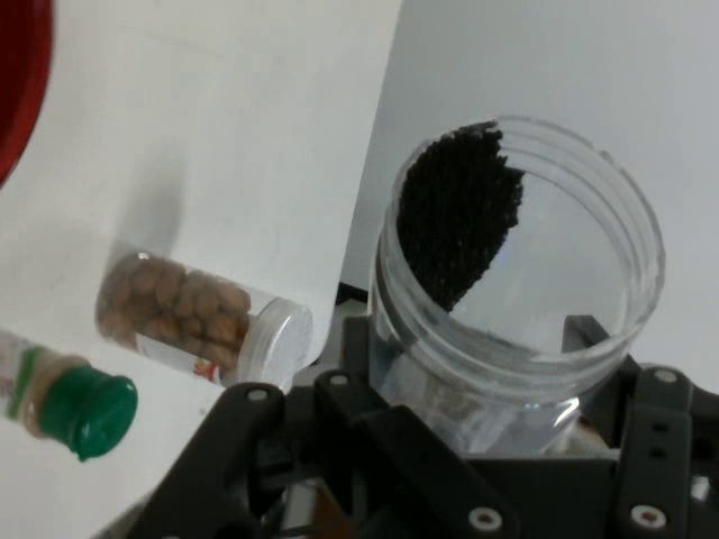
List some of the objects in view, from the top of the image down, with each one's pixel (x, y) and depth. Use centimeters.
- red plate: [25, 25]; 24.9 cm
- jar of brown nuts: [174, 314]; 40.8 cm
- bottle with green cap: [62, 398]; 28.4 cm

